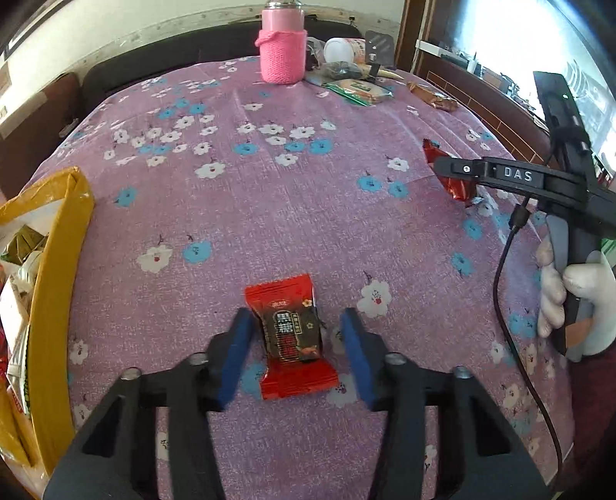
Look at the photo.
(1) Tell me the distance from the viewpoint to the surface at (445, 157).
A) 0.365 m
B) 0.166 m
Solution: B
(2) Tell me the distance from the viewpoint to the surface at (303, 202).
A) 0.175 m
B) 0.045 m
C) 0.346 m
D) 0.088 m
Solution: A
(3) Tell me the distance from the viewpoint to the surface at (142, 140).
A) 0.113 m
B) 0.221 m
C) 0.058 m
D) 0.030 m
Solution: B
